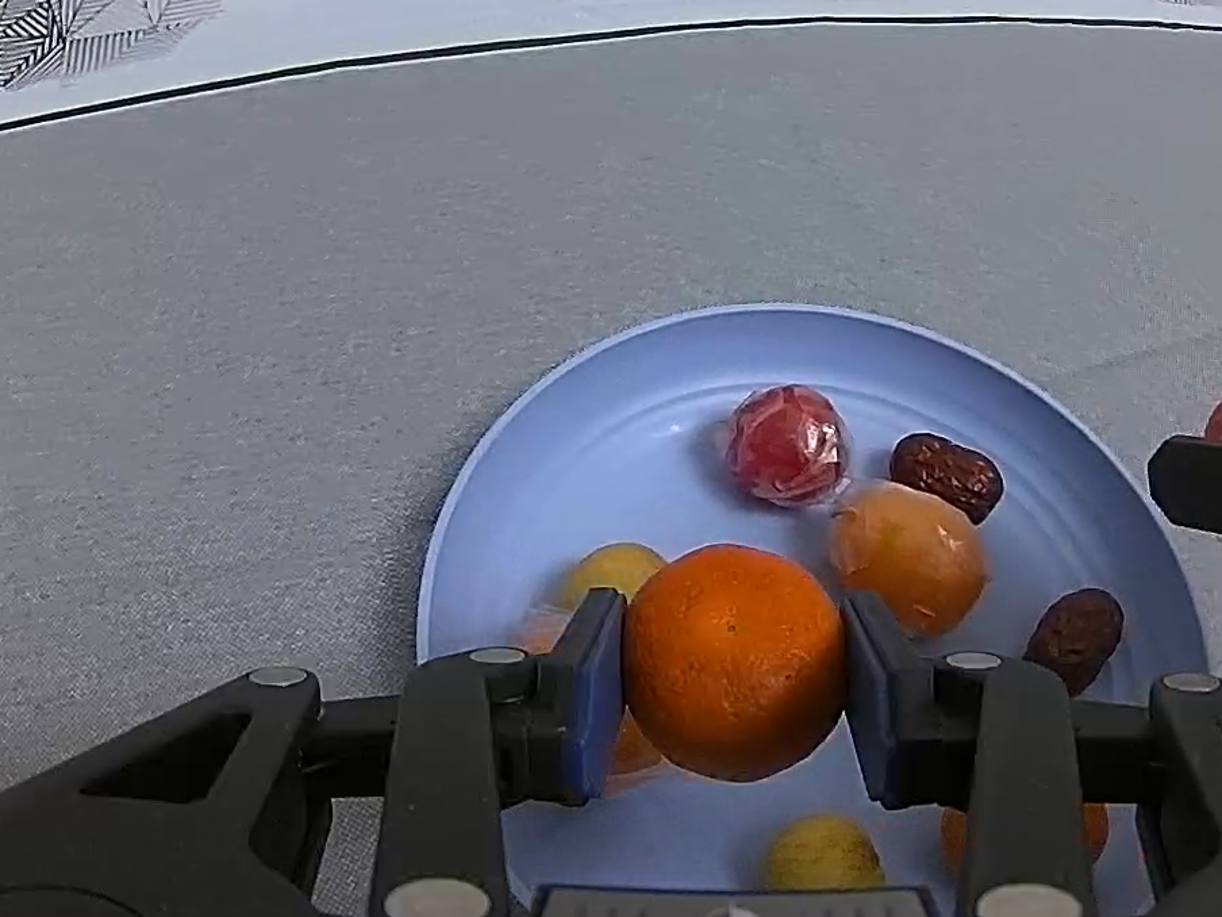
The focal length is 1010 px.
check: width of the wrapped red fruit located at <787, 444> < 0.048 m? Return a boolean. True
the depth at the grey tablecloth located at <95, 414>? 0.245 m.
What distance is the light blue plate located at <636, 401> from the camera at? 0.272 m.
